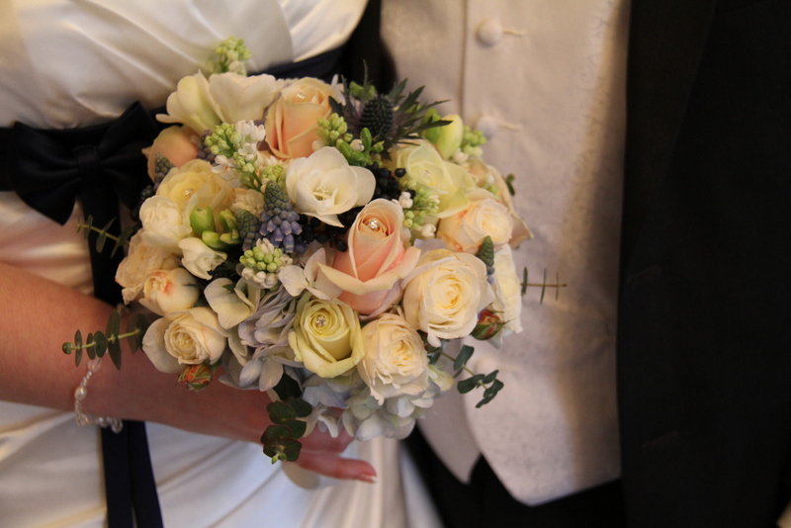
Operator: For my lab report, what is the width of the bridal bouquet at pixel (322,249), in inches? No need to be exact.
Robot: about 9 inches
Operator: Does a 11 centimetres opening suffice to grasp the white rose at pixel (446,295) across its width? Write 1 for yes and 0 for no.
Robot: 1
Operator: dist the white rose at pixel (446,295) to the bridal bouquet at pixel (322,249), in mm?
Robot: about 79 millimetres
